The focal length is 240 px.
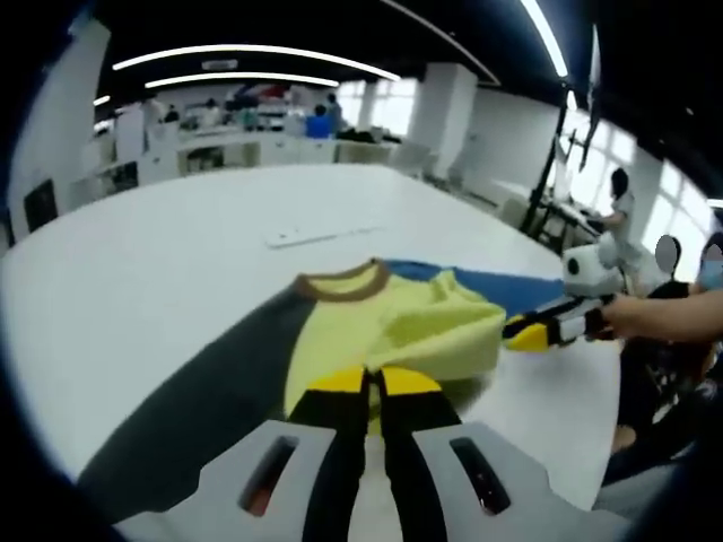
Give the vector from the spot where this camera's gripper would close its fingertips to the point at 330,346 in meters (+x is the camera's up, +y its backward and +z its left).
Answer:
(-0.027, -0.094, 0.036)

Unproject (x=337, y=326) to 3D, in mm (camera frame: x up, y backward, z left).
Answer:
(-64, -242, 35)

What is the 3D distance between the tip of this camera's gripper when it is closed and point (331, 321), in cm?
13.0

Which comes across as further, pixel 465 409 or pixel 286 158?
pixel 286 158

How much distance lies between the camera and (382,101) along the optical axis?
4.588m

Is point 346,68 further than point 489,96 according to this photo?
Yes

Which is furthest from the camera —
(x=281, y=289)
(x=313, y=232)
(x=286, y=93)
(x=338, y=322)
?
(x=286, y=93)

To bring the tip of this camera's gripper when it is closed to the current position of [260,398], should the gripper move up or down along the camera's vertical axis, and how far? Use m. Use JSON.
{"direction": "down", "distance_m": 0.058}

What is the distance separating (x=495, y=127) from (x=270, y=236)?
15.960 ft

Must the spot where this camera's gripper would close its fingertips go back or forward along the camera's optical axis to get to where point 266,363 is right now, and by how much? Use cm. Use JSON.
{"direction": "forward", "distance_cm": 6.6}

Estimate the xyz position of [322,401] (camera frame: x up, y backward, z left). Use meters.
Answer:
(-0.050, -0.077, 0.018)

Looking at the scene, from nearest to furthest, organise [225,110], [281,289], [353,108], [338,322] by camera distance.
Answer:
[338,322]
[281,289]
[225,110]
[353,108]

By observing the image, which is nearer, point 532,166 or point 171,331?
point 171,331

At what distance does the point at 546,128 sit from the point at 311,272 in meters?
4.815

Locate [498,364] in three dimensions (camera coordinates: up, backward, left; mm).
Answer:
(-115, -233, -148)

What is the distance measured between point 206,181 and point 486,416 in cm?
86.9

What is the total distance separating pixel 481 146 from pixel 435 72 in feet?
5.556

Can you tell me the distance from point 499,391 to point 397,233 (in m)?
0.352

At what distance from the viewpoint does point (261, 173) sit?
73.2cm

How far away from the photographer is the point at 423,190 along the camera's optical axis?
2.846 feet

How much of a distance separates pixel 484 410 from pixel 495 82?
528.1cm

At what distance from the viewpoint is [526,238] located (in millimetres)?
656

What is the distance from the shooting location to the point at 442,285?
313mm

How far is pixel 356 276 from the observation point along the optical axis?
0.329 m

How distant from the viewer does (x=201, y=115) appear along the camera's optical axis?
3526 mm

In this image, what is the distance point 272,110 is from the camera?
4524mm

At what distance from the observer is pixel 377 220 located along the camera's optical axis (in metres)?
0.515
